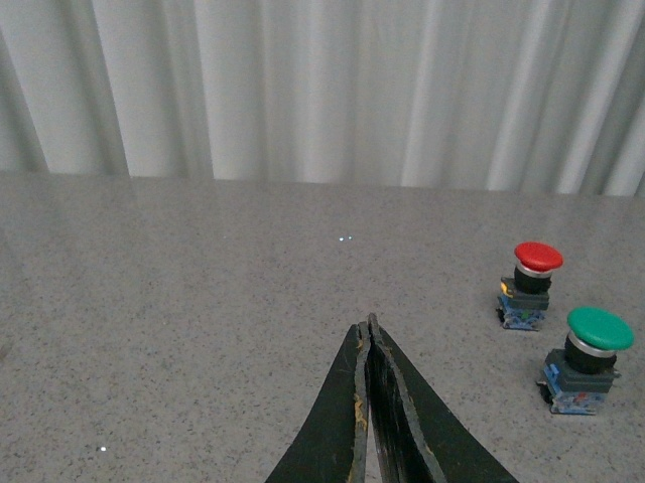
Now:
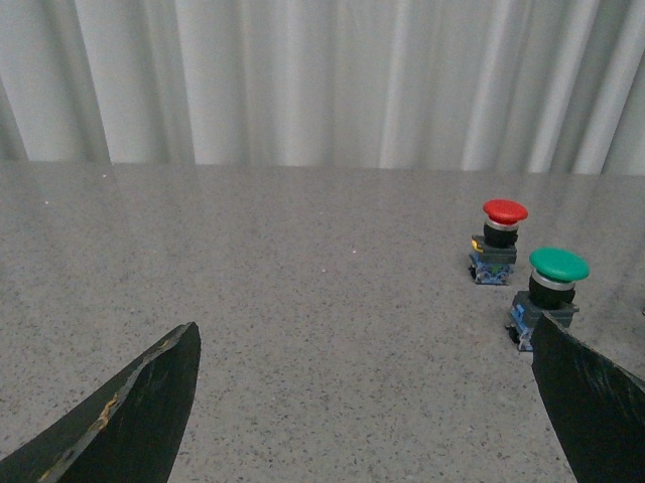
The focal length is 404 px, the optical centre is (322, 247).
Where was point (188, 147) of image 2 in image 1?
[207, 161]
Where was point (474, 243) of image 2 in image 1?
[503, 285]
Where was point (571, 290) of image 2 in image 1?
[613, 356]
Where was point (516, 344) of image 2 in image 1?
[548, 405]
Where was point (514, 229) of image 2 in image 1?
[547, 276]
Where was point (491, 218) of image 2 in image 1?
[523, 264]
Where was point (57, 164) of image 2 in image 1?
[77, 177]
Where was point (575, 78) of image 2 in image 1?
[612, 97]
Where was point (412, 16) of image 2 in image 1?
[440, 32]
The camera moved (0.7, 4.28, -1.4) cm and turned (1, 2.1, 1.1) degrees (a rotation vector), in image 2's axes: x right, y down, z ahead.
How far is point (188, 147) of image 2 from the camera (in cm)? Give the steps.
Match in image 1: (207, 161)
Lens distortion: small
Without the rotation = (207, 161) rotated by (-1, -2.1, -1.1) degrees = (190, 170)
Shift in y = 170 - 147 = 23 px
Pixels from centre = 170 - 247 = -77 px
Depth = (focal length · move down - pixels from centre · move ahead) / shift = (404 · 4.28 - (-77) · (-1.4)) / 23 = (1729.12 - 107.8) / 23 = 1621.32 / 23 = 70.5 cm
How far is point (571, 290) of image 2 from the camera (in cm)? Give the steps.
Match in image 1: (613, 356)
Lens distortion: small
Without the rotation = (613, 356) rotated by (-1, -2.1, -1.1) degrees = (594, 355)
Shift in y = 355 - 290 = 65 px
Pixels from centre = 355 - 247 = 108 px
Depth = (focal length · move down - pixels from centre · move ahead) / shift = (404 · 4.28 - 108 · (-1.4)) / 65 = (1729.12 - (-151.2)) / 65 = 1880.32 / 65 = 28.9 cm
